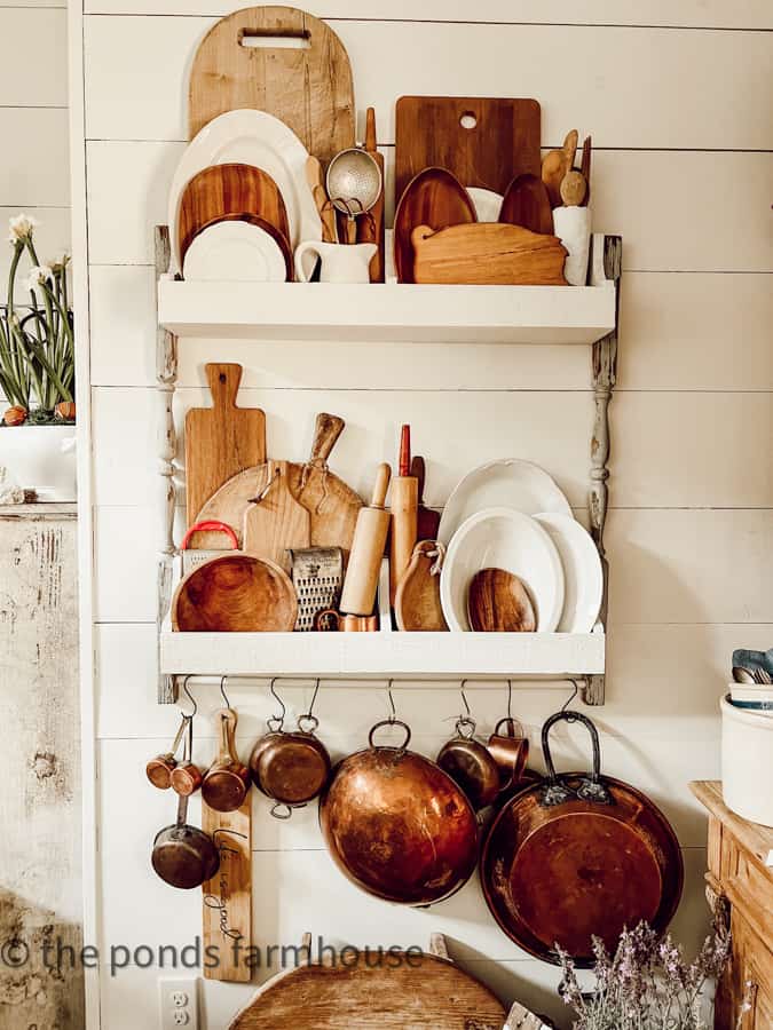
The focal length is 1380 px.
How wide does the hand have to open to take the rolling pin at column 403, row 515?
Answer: 4 centimeters.
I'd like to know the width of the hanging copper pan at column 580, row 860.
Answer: 33 centimeters.
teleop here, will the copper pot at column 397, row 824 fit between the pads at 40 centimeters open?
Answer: Yes.
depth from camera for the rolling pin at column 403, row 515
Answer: 224 centimeters.
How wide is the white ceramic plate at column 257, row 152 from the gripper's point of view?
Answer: 21 centimeters.
